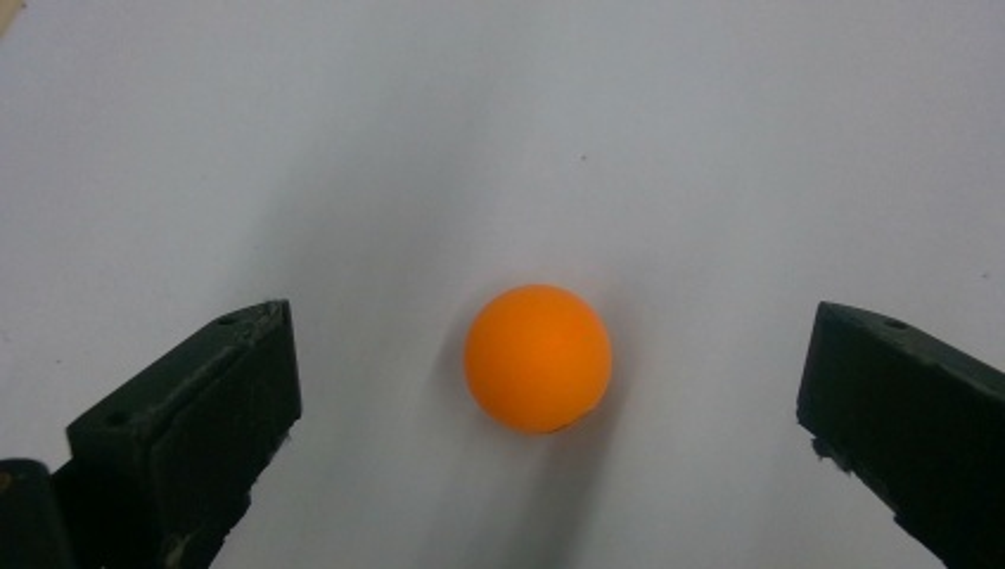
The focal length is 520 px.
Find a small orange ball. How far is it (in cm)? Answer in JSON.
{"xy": [539, 359], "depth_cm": 13.5}
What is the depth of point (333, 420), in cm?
17.6
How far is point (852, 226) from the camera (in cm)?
16.9
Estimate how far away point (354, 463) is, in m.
0.172
